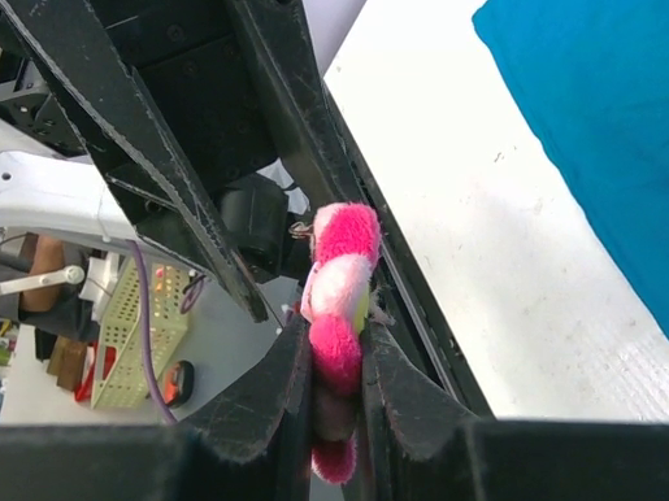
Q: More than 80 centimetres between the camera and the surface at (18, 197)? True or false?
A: False.
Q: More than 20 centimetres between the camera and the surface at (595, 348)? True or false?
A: True.
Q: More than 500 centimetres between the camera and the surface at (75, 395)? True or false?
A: False.
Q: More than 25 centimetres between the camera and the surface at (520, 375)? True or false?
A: True.
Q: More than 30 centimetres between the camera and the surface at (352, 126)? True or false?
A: True.
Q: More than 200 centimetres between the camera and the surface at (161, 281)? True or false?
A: False.
